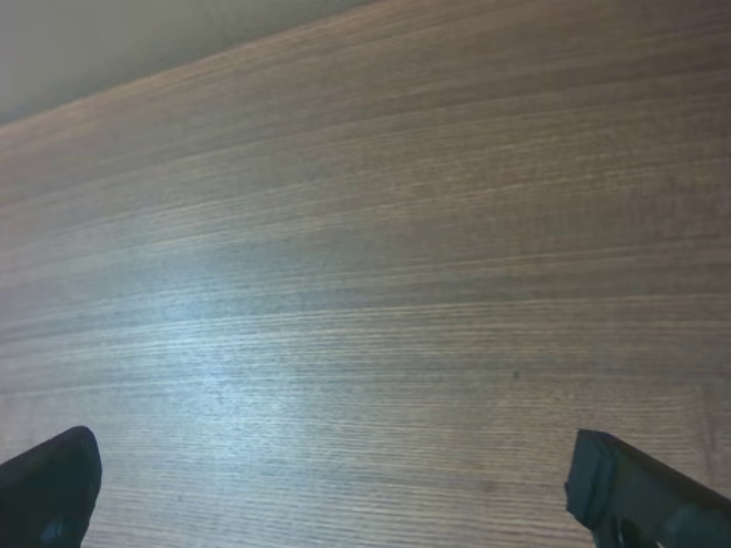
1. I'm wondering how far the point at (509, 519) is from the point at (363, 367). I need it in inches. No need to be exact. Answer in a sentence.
Measured in 3D, the distance from the point at (363, 367) to the point at (509, 519) is 4 inches.
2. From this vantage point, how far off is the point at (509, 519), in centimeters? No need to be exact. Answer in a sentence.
The point at (509, 519) is at a depth of 25 centimeters.
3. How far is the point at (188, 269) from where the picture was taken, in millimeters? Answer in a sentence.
The point at (188, 269) appears at a camera distance of 363 millimeters.
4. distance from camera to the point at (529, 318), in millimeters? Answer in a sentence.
Looking through the camera, the point at (529, 318) is about 274 millimeters away.
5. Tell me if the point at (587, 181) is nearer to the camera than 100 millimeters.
No
